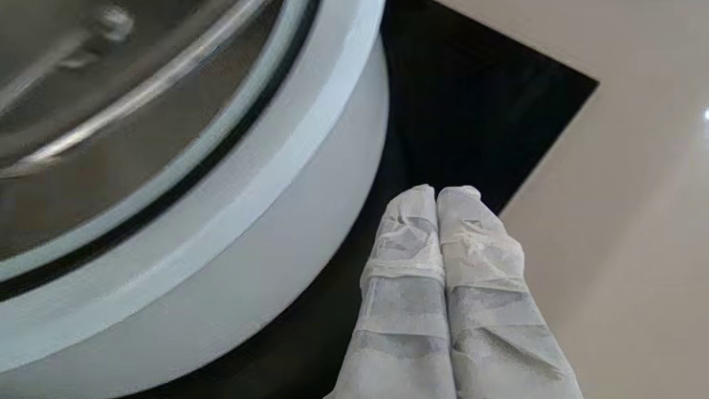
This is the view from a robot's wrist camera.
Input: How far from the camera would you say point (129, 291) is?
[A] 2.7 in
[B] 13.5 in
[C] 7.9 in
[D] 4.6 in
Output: C
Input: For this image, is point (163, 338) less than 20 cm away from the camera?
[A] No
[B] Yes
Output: A
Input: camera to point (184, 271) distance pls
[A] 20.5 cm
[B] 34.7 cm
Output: A
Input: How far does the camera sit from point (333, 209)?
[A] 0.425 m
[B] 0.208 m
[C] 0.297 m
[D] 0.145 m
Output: C
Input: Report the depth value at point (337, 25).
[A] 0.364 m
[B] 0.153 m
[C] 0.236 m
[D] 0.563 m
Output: C
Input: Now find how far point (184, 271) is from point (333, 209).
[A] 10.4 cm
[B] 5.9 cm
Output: A
